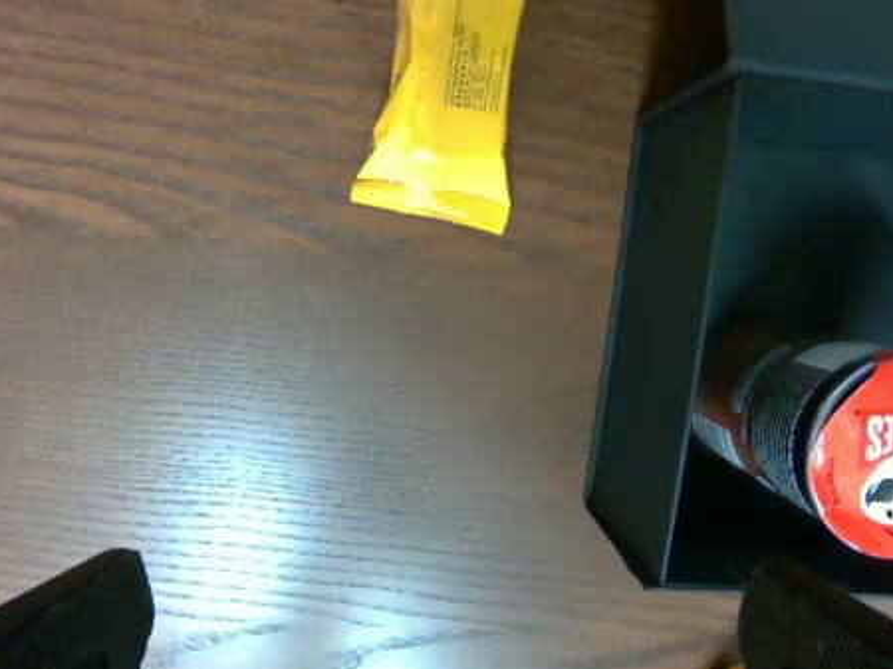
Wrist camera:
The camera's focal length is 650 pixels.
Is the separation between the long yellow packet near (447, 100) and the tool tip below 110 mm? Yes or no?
No.
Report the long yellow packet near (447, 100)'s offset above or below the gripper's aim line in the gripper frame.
52 mm up.
